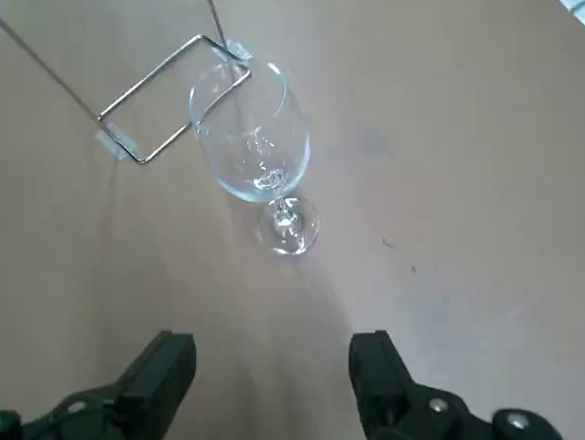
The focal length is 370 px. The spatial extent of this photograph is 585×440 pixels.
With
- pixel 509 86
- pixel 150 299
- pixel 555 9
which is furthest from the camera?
pixel 555 9

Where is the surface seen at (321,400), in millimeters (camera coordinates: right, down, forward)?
(26, 161, 324)

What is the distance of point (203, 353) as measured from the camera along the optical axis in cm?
35.8

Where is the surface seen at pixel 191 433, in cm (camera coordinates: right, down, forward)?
(-9.2, 19.4, 33.0)

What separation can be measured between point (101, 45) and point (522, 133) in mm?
605

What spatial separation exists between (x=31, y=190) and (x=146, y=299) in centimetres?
23.6

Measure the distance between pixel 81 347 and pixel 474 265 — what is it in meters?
0.407

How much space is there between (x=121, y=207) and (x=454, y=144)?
39.7 cm

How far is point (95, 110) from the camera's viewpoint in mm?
517

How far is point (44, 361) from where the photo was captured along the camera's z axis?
0.380m

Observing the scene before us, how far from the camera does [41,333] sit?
1.291ft

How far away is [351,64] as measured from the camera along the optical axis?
0.479m

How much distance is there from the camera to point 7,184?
48.7cm

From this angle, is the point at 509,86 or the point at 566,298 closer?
the point at 566,298

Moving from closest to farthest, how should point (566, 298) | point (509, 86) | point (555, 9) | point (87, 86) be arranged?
point (566, 298), point (509, 86), point (555, 9), point (87, 86)

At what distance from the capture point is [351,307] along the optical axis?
0.353m

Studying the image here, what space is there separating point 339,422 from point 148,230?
0.939 feet

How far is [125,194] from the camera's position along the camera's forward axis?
0.450 m

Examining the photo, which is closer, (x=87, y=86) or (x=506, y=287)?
(x=506, y=287)

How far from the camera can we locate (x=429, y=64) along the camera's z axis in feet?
1.509

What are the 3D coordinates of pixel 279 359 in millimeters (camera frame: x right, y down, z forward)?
(-12, 132, 344)

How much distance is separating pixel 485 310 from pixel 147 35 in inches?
23.26

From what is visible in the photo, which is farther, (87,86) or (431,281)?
(87,86)
